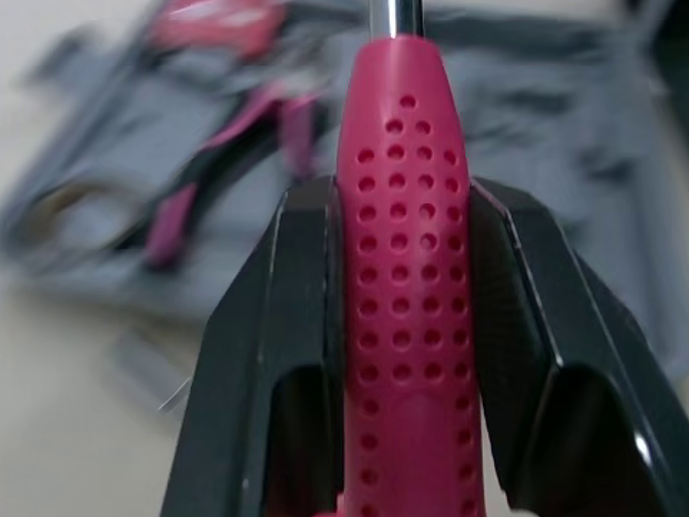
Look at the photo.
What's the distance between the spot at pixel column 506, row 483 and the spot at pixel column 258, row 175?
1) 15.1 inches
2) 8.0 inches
2
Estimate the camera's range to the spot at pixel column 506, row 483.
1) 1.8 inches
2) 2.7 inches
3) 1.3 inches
2
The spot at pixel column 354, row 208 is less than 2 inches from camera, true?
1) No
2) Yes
1
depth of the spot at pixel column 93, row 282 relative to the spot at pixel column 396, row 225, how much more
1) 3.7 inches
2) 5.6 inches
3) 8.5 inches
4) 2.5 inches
2
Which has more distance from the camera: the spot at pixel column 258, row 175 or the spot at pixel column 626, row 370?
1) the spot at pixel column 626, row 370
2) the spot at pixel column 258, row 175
2
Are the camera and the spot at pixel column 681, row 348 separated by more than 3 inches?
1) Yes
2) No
1
